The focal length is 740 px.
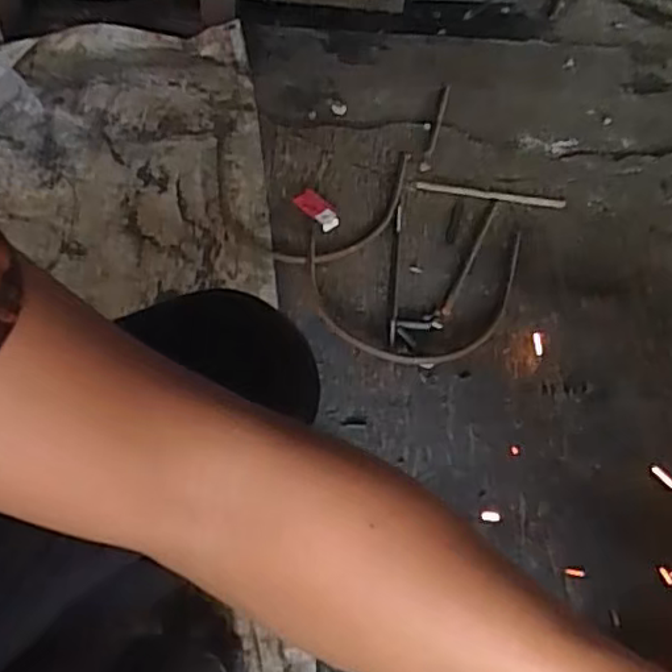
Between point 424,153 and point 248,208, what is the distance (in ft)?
1.008

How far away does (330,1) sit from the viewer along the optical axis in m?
1.357

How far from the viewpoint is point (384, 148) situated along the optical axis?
3.963 feet

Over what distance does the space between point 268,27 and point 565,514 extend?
1085 mm

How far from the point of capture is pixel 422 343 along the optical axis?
37.98 inches

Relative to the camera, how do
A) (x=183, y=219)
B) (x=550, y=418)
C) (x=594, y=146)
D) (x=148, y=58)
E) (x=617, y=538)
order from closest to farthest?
(x=617, y=538) < (x=550, y=418) < (x=183, y=219) < (x=594, y=146) < (x=148, y=58)

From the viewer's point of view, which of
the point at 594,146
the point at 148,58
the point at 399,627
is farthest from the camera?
the point at 148,58

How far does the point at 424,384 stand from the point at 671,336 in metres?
0.332

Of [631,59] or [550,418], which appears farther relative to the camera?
[631,59]

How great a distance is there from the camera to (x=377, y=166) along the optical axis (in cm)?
117.7

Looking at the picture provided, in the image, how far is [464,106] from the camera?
1305 millimetres

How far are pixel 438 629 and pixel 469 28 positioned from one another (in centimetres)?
143.3

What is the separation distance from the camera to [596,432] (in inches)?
35.10

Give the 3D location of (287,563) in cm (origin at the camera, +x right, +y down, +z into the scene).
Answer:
(-1.8, 8.3, 27.5)

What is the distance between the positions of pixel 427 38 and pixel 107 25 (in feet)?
2.041

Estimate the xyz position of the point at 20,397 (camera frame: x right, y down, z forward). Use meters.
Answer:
(-0.099, 0.019, 0.229)

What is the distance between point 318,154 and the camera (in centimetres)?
120.3

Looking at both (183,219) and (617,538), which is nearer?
(617,538)

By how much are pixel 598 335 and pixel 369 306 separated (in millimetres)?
303

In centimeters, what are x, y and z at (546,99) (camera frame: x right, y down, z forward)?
(37.1, -41.9, 130.7)

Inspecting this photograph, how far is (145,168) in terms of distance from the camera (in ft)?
3.885

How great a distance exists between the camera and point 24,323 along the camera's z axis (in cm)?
23.1
